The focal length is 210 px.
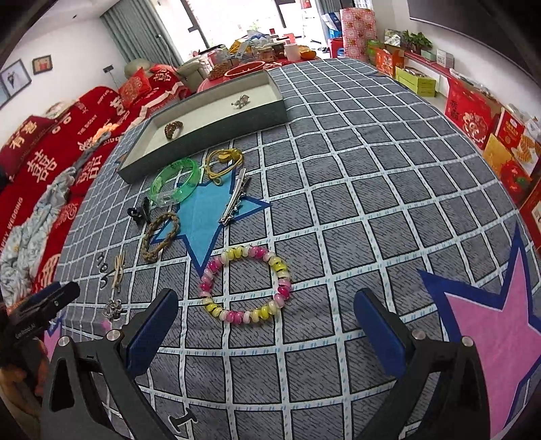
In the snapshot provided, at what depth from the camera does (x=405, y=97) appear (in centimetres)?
22.7

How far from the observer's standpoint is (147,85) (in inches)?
59.34

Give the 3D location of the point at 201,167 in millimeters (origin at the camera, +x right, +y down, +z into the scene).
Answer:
(-83, -84, 254)

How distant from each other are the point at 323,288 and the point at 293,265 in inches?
1.13

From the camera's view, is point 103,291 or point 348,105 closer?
point 103,291

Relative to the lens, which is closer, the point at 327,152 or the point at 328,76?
the point at 327,152

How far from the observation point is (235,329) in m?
0.137

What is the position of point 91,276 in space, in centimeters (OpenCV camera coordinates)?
(-25.2, 6.5, 21.9)

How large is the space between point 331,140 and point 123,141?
2.004ft

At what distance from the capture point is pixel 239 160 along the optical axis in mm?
219

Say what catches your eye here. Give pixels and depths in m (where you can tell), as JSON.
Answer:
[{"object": "silver hair clip", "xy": [235, 200], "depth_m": 0.195}, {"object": "green bangle", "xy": [174, 186]}, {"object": "braided rope ring", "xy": [159, 235]}, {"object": "grey tray", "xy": [216, 127], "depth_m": 0.249}, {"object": "brown butterfly clip", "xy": [172, 129], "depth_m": 0.327}, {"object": "yellow cord bracelet", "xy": [223, 162]}]

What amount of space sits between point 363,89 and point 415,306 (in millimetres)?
339

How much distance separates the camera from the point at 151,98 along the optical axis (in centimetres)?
136.2

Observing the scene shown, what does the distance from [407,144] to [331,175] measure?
0.361 ft

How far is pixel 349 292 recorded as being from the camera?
0.128 meters

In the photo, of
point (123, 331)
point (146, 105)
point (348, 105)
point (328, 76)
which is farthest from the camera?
point (146, 105)

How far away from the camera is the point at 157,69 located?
1.761m

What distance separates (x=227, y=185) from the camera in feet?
0.718
